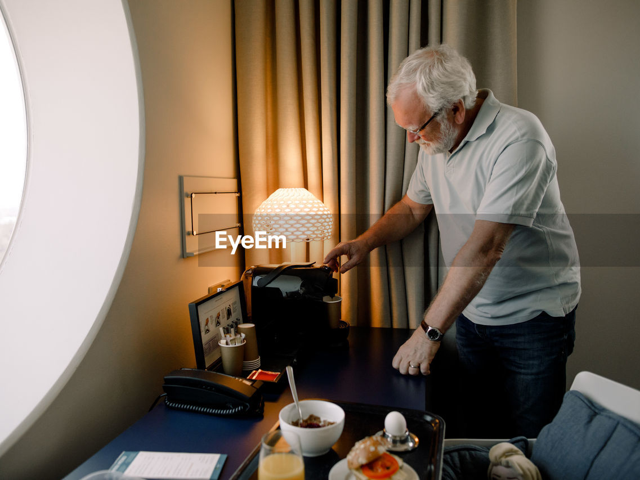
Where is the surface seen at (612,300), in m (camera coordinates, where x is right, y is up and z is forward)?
(1.22, -0.25, 1.88)

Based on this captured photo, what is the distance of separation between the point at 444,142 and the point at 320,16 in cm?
84

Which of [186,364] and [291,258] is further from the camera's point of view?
[291,258]

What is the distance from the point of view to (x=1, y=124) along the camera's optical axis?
3.86 ft

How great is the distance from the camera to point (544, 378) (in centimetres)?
149

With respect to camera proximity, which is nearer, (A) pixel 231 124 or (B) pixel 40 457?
(B) pixel 40 457

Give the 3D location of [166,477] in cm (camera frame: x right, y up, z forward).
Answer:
(-31, -47, 87)

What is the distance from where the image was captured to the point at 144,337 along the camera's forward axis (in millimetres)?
1317

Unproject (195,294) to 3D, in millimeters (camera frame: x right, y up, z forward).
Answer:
(-461, -200, 1616)

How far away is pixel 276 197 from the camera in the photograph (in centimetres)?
171

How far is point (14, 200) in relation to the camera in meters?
1.19

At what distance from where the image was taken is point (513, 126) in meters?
1.38

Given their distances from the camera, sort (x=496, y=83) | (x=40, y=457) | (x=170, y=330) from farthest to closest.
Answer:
(x=496, y=83), (x=170, y=330), (x=40, y=457)

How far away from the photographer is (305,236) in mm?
1654

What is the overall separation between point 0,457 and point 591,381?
4.23ft

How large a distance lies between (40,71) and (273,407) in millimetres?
1109

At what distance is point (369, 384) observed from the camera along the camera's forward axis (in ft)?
4.27

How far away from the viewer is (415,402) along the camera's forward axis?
117 centimetres

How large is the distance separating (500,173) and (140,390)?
1.27 metres

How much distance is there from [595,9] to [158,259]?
74.5 inches

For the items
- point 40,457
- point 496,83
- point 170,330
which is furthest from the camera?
point 496,83

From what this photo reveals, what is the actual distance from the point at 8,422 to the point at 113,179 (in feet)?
2.09

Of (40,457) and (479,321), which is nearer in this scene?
(40,457)
